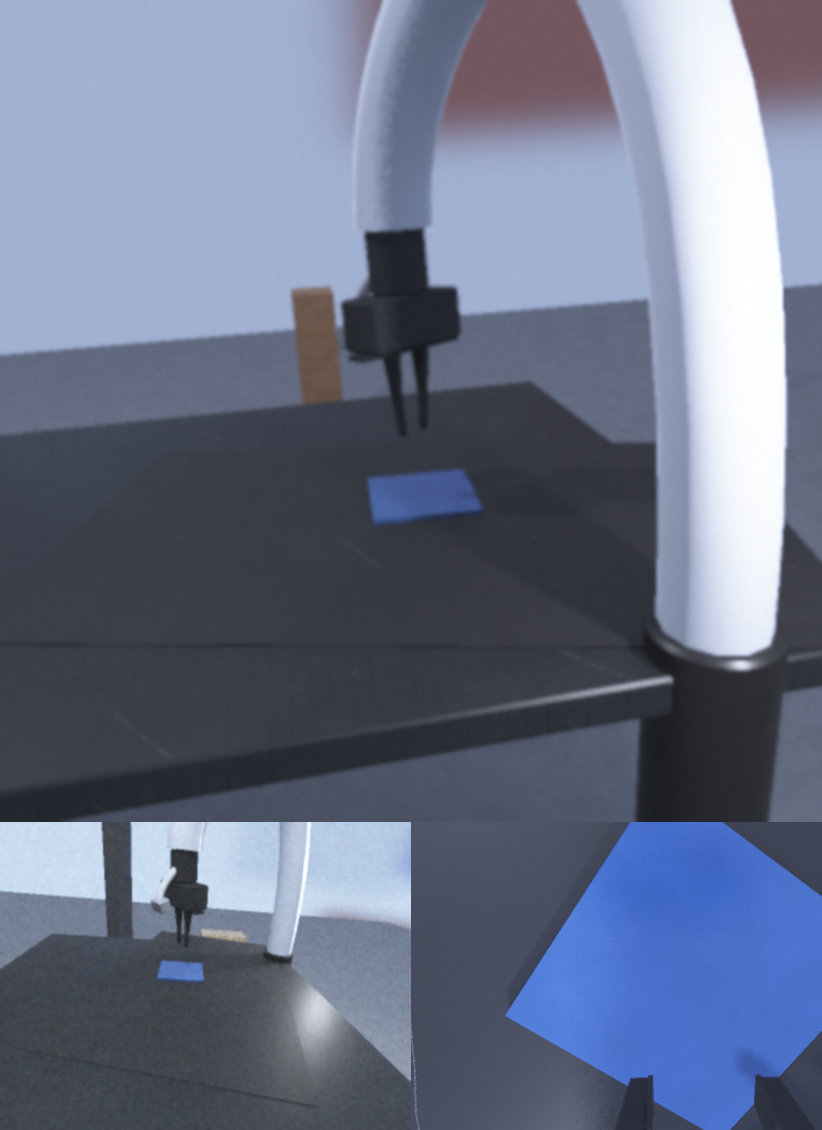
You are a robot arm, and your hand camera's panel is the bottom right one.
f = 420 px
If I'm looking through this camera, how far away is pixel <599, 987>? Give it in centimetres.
16.4 cm
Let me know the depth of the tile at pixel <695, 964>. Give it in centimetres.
15.6 cm
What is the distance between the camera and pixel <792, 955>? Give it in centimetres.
15.1 cm
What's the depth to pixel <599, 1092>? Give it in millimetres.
188 mm
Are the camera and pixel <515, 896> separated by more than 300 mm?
No
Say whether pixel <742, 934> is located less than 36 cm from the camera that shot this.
Yes
